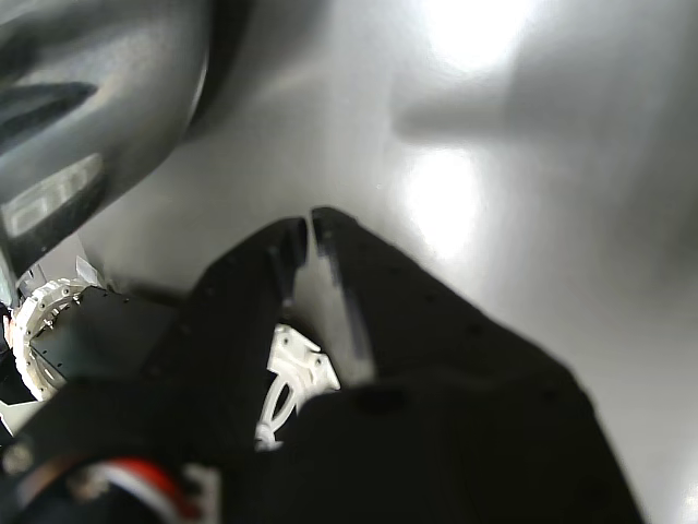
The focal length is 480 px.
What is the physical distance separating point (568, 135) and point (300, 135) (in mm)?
89

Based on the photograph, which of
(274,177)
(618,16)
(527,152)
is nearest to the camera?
(618,16)

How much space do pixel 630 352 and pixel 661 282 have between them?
0.03 m

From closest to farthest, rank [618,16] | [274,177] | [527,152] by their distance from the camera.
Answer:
[618,16]
[527,152]
[274,177]

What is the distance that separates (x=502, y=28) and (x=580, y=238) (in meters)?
0.06

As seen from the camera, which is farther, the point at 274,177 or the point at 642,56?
the point at 274,177

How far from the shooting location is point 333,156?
15.4 cm

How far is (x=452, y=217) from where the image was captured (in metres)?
0.14

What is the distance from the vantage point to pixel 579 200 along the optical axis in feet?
0.37

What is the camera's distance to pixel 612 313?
0.12 meters

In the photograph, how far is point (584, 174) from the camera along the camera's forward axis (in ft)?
0.35

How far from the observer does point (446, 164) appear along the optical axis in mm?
132

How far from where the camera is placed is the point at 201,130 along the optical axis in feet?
0.60

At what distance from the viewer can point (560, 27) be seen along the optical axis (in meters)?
0.09

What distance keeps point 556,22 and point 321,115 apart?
3.20 inches

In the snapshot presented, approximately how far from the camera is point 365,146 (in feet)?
0.47

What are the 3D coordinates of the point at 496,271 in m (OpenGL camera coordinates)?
(0.050, -0.002, -0.143)

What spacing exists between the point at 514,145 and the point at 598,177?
0.03 metres

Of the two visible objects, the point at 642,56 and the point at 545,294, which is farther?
the point at 545,294

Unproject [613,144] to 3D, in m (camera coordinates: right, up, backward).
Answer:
(0.070, 0.030, -0.098)

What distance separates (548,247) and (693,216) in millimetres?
48

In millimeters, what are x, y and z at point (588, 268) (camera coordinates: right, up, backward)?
(74, -1, -123)

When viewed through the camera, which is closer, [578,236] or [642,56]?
[642,56]
